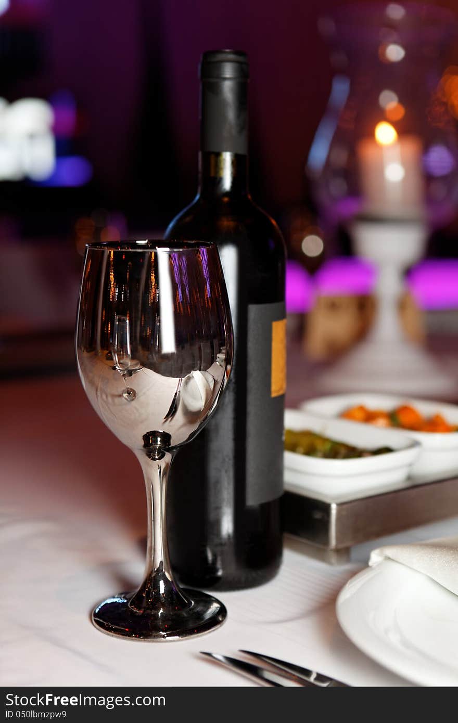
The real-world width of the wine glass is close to 7 centimeters.
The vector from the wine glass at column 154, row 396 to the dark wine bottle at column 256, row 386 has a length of 11 centimeters.
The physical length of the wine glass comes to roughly 21 centimeters.
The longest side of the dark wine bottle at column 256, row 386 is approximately 32 centimeters.
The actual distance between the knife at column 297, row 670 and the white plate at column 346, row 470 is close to 21 centimeters.
